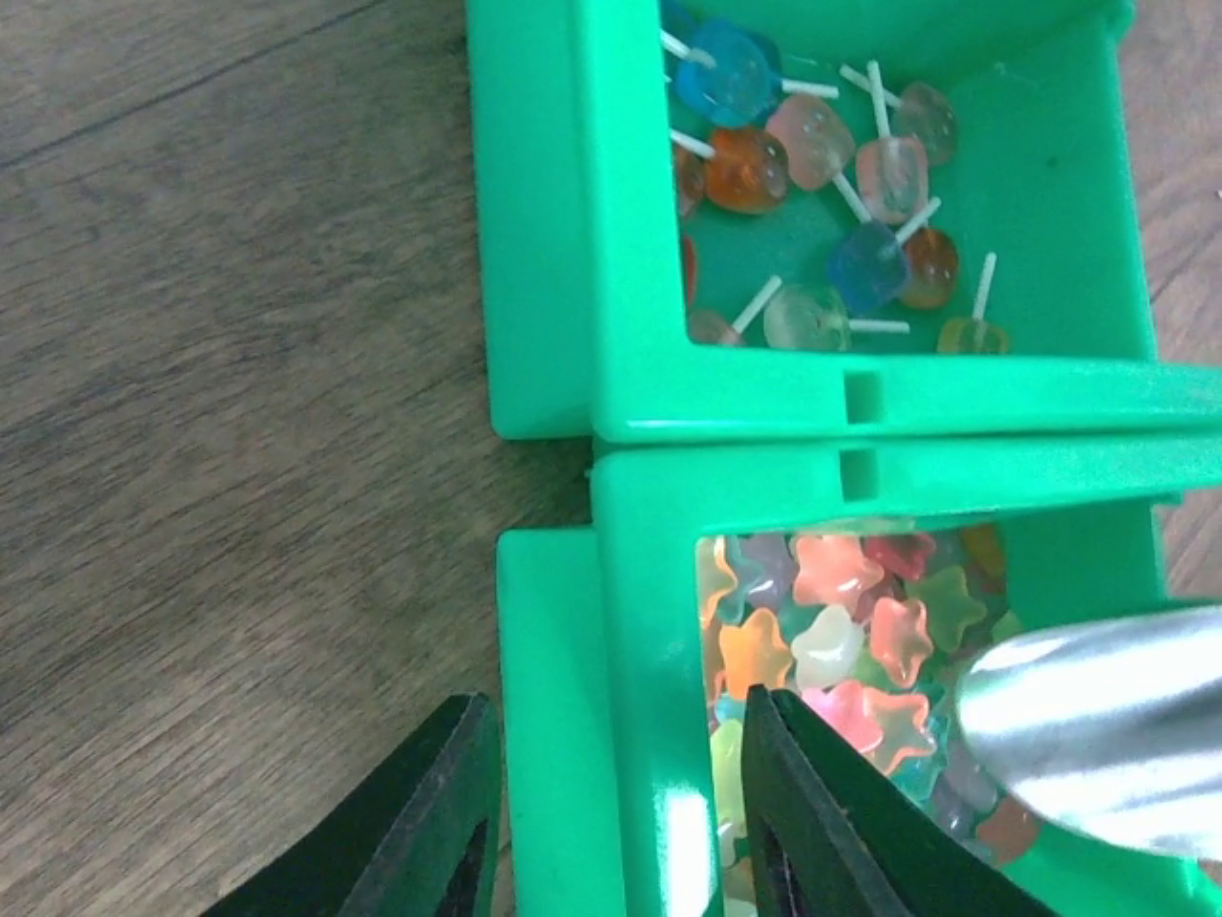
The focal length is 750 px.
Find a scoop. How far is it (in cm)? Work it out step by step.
Position in the image: (1093, 721)
Endpoints: (1088, 623), (1088, 835)
Size in the image = 835 - 623 = 212 px
True size ~ 4.5 cm
Distance = focal length * true size / size in the image = 750 * 4.5 / 212 = 15.9 cm
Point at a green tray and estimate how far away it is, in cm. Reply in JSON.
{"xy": [1041, 115], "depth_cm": 19.6}
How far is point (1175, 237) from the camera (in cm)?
27.6
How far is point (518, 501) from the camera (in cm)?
15.7
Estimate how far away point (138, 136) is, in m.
0.132
